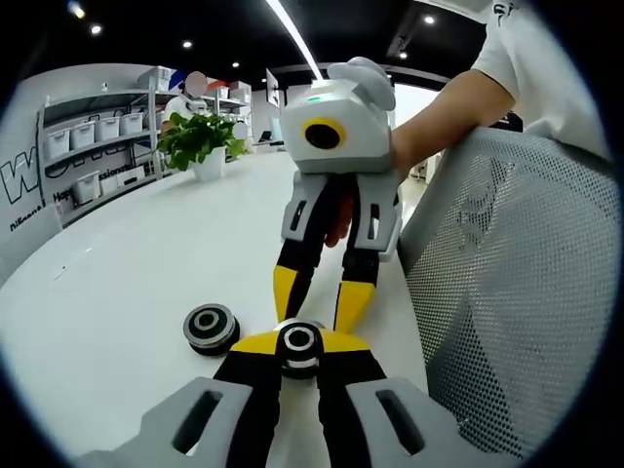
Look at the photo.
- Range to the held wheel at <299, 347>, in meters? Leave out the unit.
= 0.11
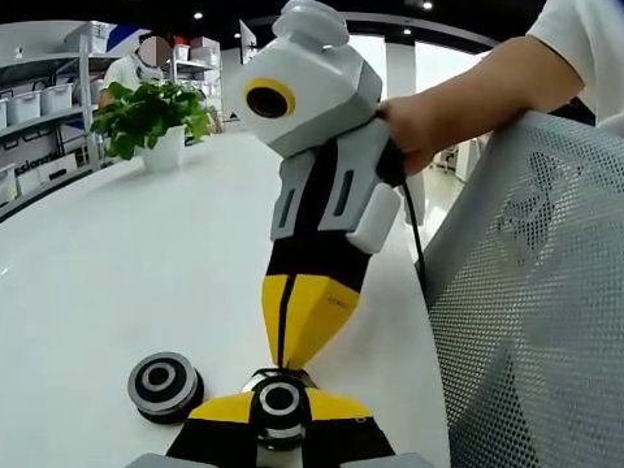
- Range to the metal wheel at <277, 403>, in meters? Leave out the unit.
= 0.11
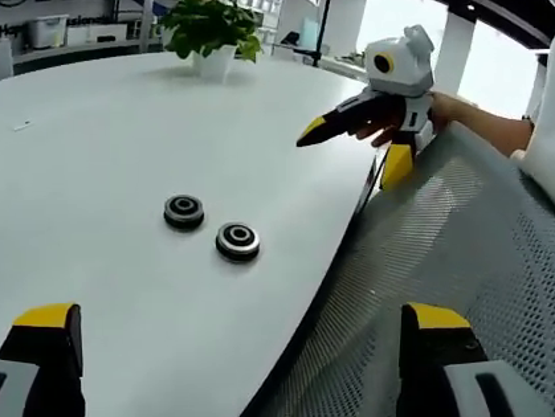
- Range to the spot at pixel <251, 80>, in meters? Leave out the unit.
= 0.96
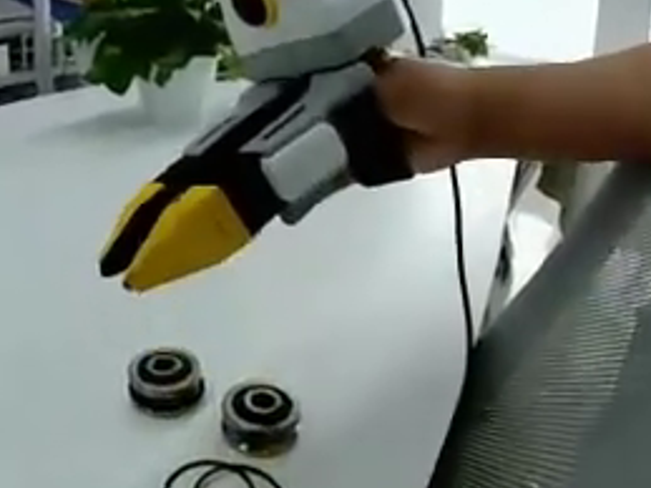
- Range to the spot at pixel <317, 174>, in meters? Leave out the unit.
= 0.21
